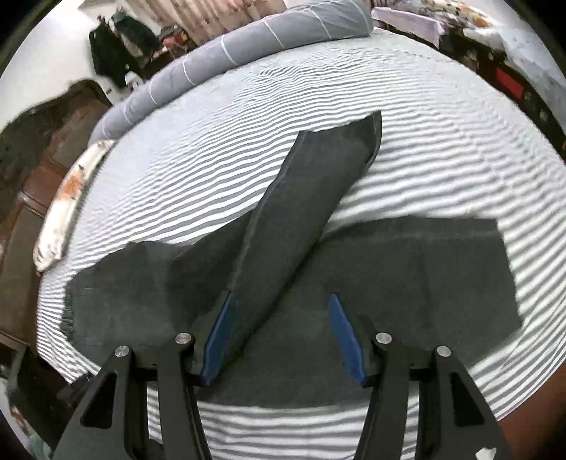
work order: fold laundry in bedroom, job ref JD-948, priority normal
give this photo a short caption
gripper over dark clothing on a bed
distance from the striped bed sheet @ (442, 159) to the surface at (422, 357)?
26.4 cm
Depth of the surface at (143, 218) from the viewer?
34.8 cm
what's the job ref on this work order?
JD-948
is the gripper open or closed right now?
the gripper is open.
The striped bed sheet @ (442, 159): more than 9 cm from the lens or not? (yes/no)
yes
What is the distance between the camera and the surface at (464, 250)?
16.4 cm
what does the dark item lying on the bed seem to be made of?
soft fabric
